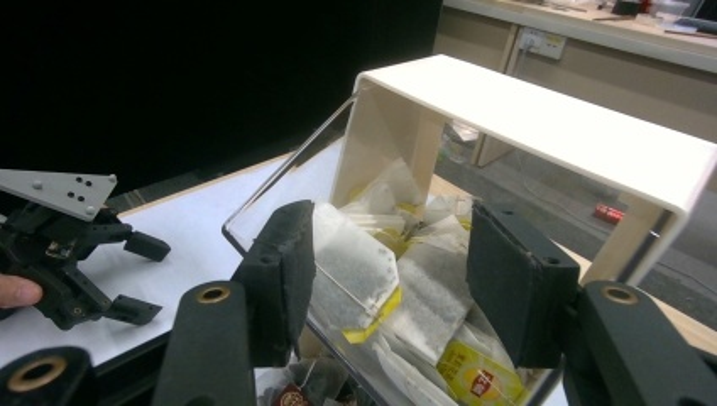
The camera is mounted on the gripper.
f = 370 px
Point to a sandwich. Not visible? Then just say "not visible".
not visible

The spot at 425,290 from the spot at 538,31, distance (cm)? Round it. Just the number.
157

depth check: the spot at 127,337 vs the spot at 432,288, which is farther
spot at 127,337

